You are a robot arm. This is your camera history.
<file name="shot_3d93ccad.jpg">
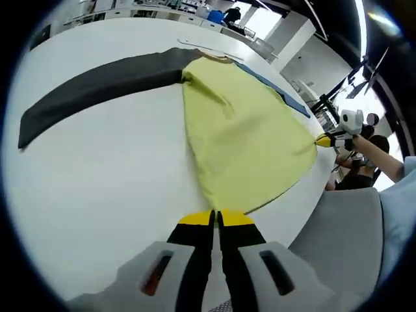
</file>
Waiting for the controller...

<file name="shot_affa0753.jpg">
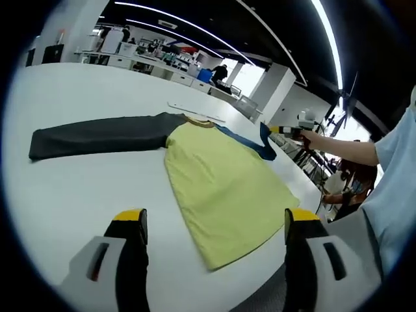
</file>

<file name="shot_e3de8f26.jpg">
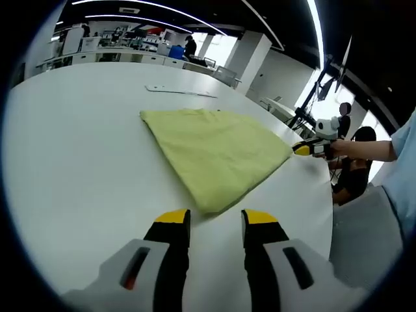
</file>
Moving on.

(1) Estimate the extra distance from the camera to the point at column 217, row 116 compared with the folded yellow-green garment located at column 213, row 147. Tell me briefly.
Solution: About 114 millimetres.
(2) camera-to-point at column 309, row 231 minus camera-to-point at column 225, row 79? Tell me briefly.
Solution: Approximately -2482 millimetres.
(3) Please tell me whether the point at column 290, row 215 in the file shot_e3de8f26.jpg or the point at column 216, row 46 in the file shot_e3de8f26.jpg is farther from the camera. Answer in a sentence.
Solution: The point at column 216, row 46 in the file shot_e3de8f26.jpg is the farther one.
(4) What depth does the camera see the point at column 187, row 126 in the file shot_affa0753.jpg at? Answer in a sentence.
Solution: The point at column 187, row 126 in the file shot_affa0753.jpg sits about 403 millimetres away.
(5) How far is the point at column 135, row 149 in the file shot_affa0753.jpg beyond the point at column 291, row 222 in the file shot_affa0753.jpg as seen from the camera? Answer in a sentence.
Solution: The point at column 135, row 149 in the file shot_affa0753.jpg sits 146 millimetres further back.
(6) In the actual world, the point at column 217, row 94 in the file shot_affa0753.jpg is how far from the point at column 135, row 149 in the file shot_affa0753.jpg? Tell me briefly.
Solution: 2852 millimetres or so.
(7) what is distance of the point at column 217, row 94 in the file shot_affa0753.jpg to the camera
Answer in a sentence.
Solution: I'd say 2785 millimetres.
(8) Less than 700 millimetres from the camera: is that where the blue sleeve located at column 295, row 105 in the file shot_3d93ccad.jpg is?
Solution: yes
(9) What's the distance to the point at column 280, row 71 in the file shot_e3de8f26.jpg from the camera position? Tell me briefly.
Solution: About 3926 millimetres.
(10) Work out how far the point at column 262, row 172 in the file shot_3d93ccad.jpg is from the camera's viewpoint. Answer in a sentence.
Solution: I'd say 187 millimetres.
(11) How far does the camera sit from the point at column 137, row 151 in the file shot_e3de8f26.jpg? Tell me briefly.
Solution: Depth: 159 millimetres.
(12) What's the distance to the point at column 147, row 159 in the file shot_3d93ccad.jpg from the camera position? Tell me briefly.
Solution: 126 millimetres from the camera.
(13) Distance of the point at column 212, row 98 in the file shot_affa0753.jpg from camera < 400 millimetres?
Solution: no
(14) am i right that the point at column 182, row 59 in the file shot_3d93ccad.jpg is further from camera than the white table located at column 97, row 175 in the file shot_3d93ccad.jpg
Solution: yes
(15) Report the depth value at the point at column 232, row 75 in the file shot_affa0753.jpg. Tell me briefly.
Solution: 5847 millimetres from the camera.
